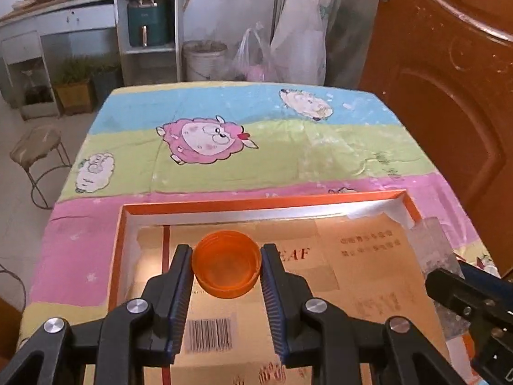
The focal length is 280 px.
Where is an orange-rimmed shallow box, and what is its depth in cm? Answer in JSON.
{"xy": [262, 200], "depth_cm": 25.6}
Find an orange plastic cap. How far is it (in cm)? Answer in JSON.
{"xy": [226, 265], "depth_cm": 11.6}
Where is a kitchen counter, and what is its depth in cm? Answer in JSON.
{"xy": [84, 7], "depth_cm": 112.2}
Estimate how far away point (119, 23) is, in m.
1.25
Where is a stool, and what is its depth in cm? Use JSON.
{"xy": [42, 153], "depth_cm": 91.8}
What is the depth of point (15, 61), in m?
1.26
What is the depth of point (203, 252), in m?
0.12
